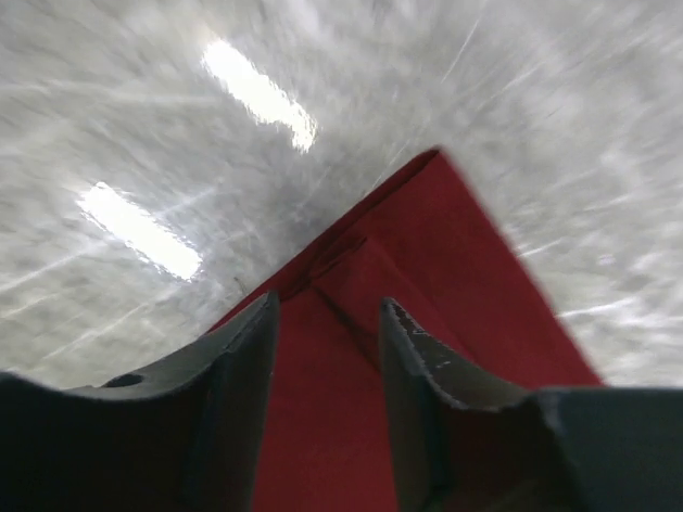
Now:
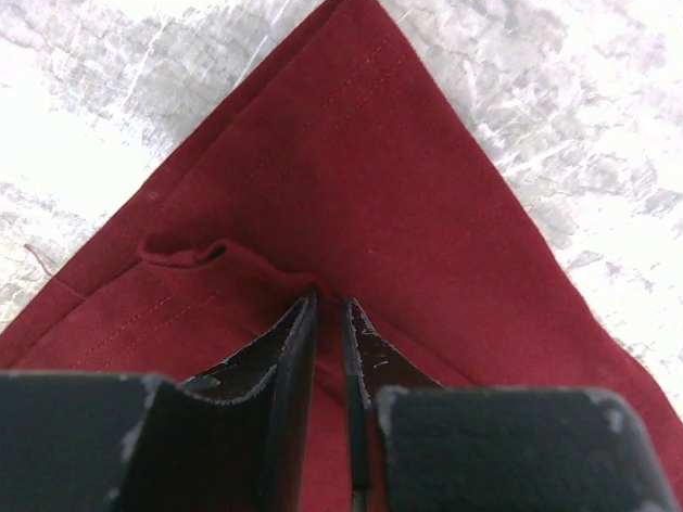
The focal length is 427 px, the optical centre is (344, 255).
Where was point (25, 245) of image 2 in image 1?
[234, 277]
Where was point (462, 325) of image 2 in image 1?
[492, 359]
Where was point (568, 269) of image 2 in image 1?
[569, 325]
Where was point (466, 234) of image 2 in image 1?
[495, 293]
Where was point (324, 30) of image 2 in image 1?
[416, 169]
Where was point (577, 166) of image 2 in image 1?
[570, 253]
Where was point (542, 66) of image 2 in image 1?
[544, 191]
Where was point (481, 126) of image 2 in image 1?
[506, 225]
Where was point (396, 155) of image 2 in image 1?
[453, 240]
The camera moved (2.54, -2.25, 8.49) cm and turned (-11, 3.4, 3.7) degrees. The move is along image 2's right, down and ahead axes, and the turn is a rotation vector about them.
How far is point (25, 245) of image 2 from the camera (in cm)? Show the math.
Match in image 1: (234, 277)
Lens distortion: small
Corrected for the turn = (234, 277) rotated by (11, -3.4, -3.7) degrees = (205, 202)
Parallax in x = 205 - 25 = 180 px
Pixels from centre = 205 - 344 = -139 px
Depth = (focal length * move right - pixels from centre * move ahead) / parallax = (427 * 2.54 - (-139) * 8.49) / 180 = (1084.58 - (-1180.11)) / 180 = 2264.69 / 180 = 12.6 cm
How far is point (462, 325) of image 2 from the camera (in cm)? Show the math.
Match in image 1: (492, 359)
Lens distortion: small
Corrected for the turn = (492, 359) rotated by (11, -3.4, -3.7) degrees = (464, 266)
Parallax in y = 266 - 325 = -59 px
Pixels from centre = 266 - 255 = 11 px
Depth = (focal length * move down - pixels from centre * move ahead) / parallax = (427 * (-2.25) - 11 * 8.49) / (-59) = (-960.75 - 93.39) / (-59) = -1054.14 / (-59) = 17.9 cm
